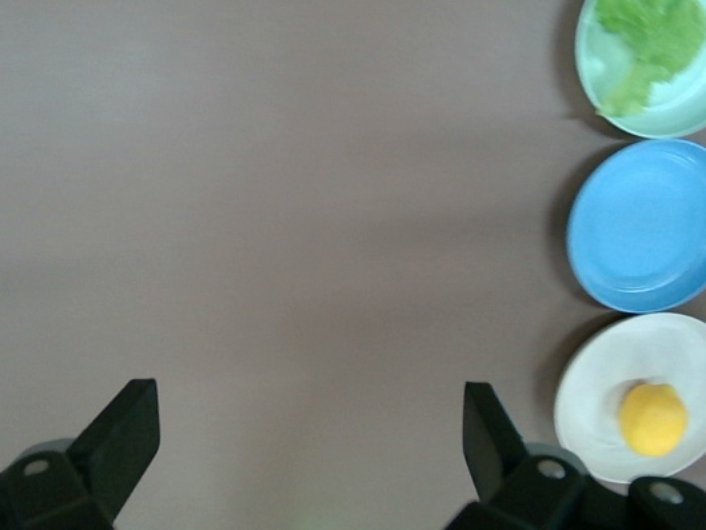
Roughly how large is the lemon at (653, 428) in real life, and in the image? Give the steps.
Physical span ~ 8.0 cm
Endpoints: (653, 385), (653, 455)
Span in pixels = 455 - 385 = 70 px
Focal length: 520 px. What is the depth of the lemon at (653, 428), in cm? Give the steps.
Depth = focal length * physical span / span in pixels = 520 * 8.0 / 70 = 59.4 cm
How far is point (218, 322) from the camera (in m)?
0.57
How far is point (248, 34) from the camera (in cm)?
51.0
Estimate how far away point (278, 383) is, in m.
0.59
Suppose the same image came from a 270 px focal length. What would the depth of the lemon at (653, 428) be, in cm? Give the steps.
Depth = focal length * physical span / span in pixels = 270 * 8.0 / 70 = 30.9 cm
